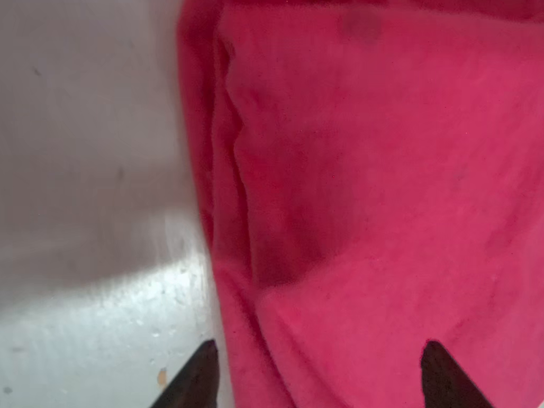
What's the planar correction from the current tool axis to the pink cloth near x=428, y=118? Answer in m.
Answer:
Move the gripper 0.037 metres to the right and 0.048 metres up.
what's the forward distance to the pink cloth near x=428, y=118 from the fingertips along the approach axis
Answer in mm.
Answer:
Estimated 47 millimetres.
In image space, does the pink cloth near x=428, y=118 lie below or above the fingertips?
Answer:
The pink cloth near x=428, y=118 appears above the fingertips in the image.
